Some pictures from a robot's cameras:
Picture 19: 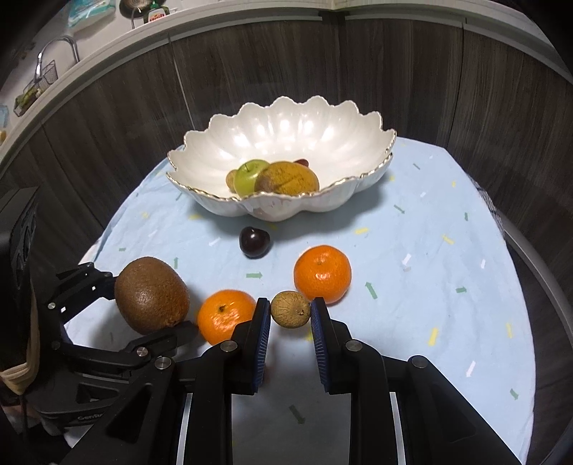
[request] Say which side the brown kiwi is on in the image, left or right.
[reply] Left
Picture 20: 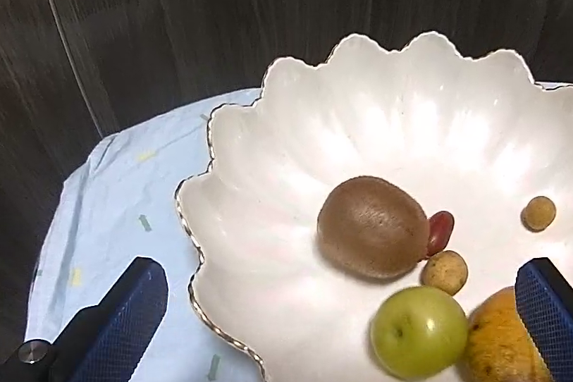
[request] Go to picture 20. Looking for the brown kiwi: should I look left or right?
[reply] Right
